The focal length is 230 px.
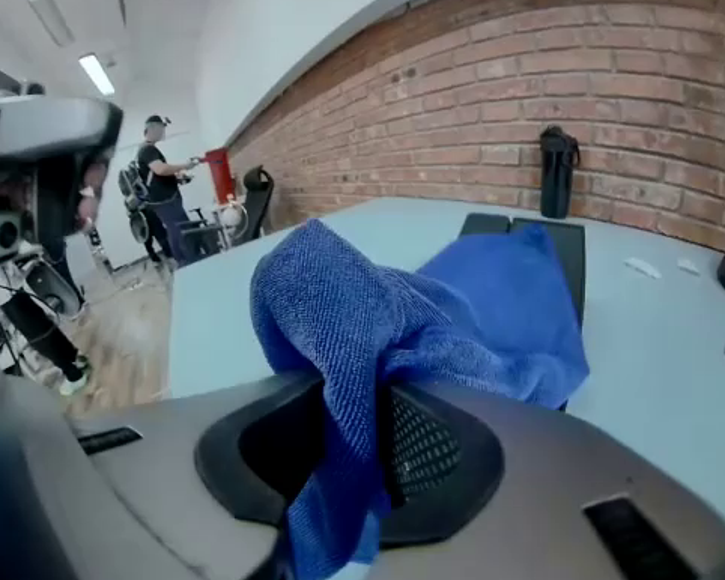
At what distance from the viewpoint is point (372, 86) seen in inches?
25.79

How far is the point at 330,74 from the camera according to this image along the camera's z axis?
2.473ft

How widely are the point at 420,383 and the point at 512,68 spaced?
726mm

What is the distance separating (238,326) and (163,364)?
175.4cm

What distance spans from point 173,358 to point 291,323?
27.1cm

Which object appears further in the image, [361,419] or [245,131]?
[245,131]

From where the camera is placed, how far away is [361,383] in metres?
0.092

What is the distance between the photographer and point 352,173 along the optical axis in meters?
0.981

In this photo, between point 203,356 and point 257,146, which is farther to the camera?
point 257,146

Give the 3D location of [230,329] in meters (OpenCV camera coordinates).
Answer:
(-0.177, 0.059, 0.286)

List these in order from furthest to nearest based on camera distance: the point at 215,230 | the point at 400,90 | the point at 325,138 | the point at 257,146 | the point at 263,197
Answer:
the point at 257,146
the point at 263,197
the point at 215,230
the point at 325,138
the point at 400,90

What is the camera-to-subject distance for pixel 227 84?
4.359 ft

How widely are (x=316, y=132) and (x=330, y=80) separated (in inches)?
11.76

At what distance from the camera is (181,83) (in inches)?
81.71

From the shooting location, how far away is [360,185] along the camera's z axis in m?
0.981

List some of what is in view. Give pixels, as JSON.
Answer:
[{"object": "cloth", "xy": [476, 304]}, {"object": "telephone", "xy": [567, 247]}]

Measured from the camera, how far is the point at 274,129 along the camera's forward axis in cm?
135.0

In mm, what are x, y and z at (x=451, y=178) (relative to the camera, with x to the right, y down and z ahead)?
(291, -351, 643)
